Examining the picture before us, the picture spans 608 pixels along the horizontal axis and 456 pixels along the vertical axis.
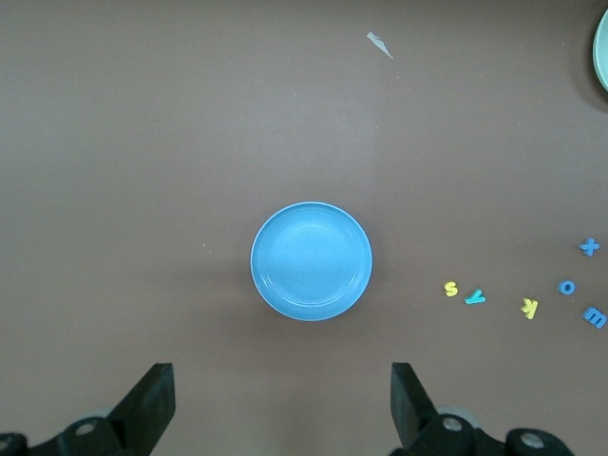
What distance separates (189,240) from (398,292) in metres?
0.366

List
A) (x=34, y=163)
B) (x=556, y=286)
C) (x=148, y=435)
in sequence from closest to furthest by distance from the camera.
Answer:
(x=148, y=435) < (x=34, y=163) < (x=556, y=286)

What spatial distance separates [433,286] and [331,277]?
179mm

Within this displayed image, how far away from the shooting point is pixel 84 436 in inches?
3.91

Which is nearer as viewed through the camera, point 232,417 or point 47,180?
point 47,180

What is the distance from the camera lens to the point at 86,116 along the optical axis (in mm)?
587

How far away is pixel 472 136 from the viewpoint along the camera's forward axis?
1.966 ft

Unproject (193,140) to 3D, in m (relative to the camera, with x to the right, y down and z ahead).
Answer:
(-0.184, -0.149, 0.594)

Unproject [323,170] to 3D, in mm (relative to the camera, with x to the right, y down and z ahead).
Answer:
(27, -101, 604)

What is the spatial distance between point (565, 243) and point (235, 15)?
66.3cm

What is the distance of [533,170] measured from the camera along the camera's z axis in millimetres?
608

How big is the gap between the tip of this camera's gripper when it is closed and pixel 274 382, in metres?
0.532

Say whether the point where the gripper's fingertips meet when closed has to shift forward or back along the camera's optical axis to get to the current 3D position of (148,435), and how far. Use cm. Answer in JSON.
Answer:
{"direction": "back", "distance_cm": 3.7}

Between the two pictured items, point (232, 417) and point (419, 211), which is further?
point (232, 417)

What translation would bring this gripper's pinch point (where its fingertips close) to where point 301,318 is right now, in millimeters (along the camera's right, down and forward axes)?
(2, 81, 446)

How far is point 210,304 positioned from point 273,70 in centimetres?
39.9

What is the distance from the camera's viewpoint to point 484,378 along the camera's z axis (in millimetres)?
657

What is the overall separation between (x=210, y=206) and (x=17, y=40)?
38.9 centimetres

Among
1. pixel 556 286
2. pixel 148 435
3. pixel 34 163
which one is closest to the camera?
pixel 148 435

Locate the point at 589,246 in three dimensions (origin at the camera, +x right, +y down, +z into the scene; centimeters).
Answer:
(48.1, 2.5, 62.1)

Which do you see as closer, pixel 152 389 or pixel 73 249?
pixel 152 389

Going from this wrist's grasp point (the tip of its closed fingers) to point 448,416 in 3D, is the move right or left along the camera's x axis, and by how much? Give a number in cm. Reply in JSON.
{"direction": "right", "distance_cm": 5.2}

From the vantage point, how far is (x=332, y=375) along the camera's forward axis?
0.652 meters

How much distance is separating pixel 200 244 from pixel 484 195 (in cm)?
48.3

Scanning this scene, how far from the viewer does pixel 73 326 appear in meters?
0.634

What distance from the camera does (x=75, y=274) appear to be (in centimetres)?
62.1

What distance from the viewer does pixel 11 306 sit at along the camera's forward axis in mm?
627
